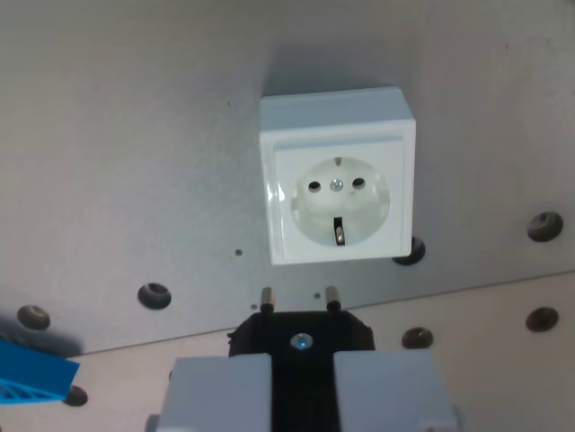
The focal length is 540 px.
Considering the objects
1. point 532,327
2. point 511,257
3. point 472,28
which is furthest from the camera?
point 532,327

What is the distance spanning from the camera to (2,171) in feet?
0.88

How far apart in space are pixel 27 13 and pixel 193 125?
0.273ft

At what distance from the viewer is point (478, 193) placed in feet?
0.90

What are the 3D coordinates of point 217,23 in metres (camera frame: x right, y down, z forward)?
(-0.031, -0.085, 0.236)

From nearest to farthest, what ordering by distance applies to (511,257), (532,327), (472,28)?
(472,28) → (511,257) → (532,327)

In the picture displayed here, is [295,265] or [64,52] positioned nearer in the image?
[64,52]

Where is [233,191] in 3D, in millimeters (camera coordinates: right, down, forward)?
(-29, -15, 272)

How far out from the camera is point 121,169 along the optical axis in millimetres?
267

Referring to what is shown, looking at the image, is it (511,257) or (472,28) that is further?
(511,257)

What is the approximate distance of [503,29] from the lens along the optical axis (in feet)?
0.78

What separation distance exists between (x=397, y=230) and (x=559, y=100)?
0.337 feet

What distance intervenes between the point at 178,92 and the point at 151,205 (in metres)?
0.06

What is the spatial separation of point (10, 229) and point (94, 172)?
0.06 m

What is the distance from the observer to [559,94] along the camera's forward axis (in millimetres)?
251

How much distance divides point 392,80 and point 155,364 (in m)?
0.21

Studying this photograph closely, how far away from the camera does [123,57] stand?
24.3 cm

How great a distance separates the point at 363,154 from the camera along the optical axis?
208mm

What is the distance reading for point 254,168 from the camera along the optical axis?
267 millimetres

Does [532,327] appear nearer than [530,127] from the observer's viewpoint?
No

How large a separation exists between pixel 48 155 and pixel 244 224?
0.10 m

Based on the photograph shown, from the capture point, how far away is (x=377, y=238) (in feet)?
0.74

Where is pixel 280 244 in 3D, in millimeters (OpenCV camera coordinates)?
(-4, 10, 228)
